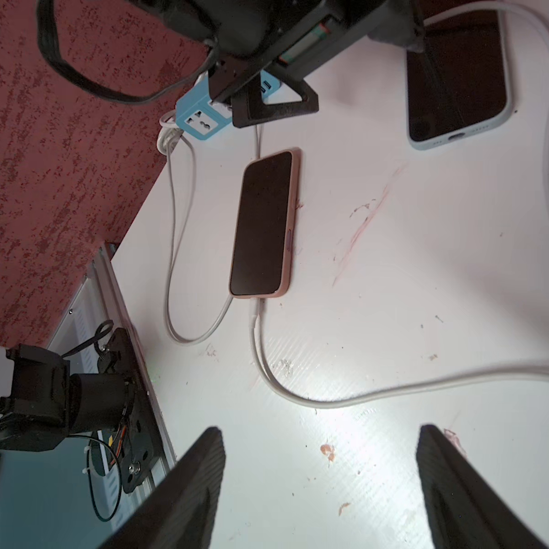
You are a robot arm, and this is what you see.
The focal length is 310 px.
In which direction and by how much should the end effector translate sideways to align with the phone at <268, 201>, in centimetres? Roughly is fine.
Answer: 5 centimetres left
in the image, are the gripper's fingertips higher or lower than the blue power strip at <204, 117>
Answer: lower
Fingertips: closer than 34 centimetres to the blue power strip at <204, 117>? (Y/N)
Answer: N
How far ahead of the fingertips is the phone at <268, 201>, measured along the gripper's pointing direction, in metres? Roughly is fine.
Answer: 0.26 metres
